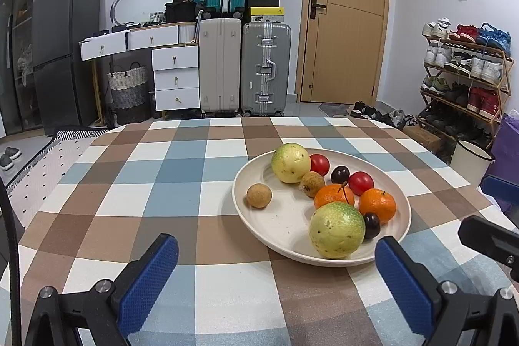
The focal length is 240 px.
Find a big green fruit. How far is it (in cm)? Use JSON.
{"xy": [337, 227], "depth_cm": 21.0}
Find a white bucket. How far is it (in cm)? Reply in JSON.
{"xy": [471, 161], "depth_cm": 106.7}
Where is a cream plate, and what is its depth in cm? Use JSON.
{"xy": [281, 225], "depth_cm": 27.4}
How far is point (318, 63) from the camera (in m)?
2.498
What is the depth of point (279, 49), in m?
1.785
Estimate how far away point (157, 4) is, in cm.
169.7
